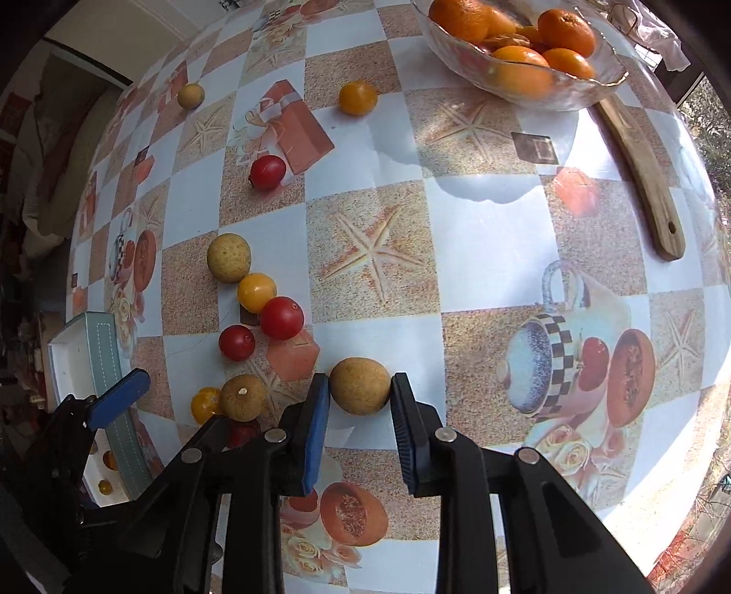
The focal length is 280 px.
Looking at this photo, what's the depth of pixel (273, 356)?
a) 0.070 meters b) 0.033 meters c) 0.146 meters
c) 0.146 meters
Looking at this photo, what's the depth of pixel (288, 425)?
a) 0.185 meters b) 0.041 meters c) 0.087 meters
c) 0.087 meters
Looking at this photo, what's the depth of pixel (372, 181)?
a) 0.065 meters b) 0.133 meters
b) 0.133 meters
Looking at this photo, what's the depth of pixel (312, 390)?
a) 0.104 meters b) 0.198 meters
a) 0.104 meters
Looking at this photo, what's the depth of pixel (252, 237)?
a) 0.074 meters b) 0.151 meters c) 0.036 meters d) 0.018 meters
b) 0.151 meters
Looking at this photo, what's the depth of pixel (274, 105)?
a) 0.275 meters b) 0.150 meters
b) 0.150 meters
